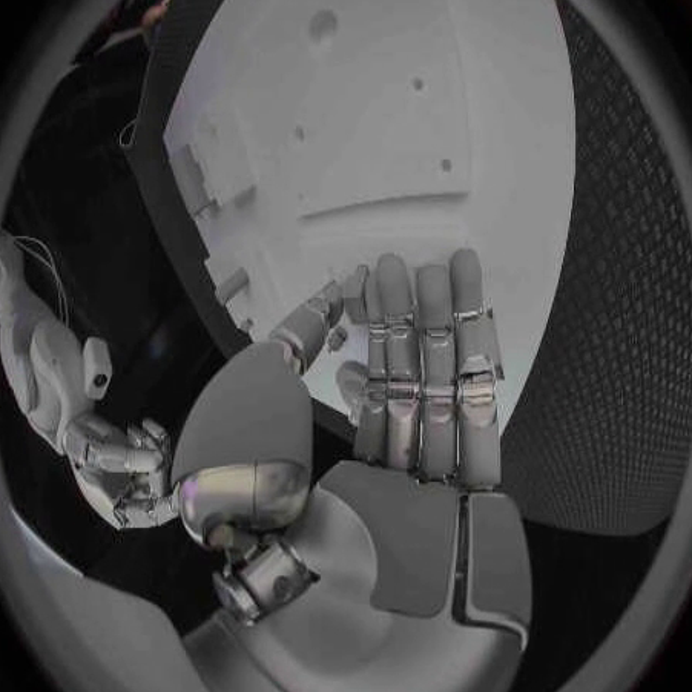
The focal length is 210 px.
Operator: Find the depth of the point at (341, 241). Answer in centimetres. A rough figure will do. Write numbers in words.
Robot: twelve centimetres
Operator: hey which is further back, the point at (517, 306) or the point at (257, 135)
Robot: the point at (257, 135)
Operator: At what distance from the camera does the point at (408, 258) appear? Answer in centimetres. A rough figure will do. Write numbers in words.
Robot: eleven centimetres
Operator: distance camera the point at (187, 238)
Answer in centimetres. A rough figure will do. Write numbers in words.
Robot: twenty-nine centimetres
